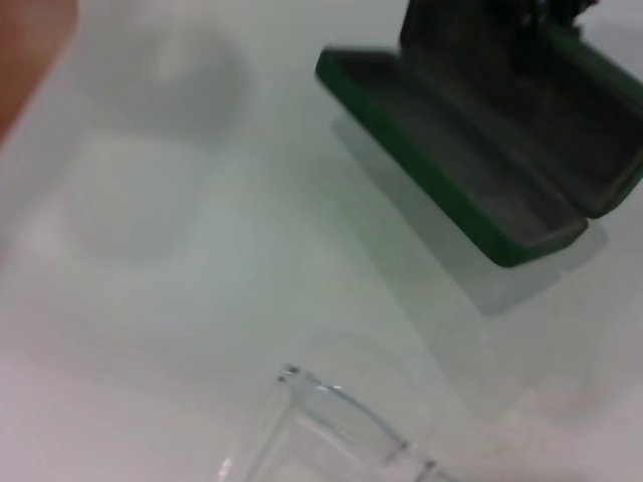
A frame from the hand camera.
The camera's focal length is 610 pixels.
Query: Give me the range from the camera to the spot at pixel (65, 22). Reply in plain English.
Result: Somewhere near 0.387 m.
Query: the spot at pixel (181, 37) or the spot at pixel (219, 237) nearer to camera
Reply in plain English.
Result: The nearer one is the spot at pixel (219, 237).
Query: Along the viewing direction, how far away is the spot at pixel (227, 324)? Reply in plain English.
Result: 0.332 m from the camera.
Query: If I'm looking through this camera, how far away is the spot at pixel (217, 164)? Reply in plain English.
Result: It's roughly 0.370 m from the lens.
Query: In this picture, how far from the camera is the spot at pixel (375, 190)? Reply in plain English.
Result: Around 0.390 m.
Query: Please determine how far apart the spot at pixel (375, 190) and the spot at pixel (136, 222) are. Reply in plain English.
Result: Roughly 0.147 m.
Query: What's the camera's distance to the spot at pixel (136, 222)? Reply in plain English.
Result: Approximately 0.343 m.
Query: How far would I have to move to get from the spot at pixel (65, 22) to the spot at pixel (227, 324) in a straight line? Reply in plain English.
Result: ~0.221 m
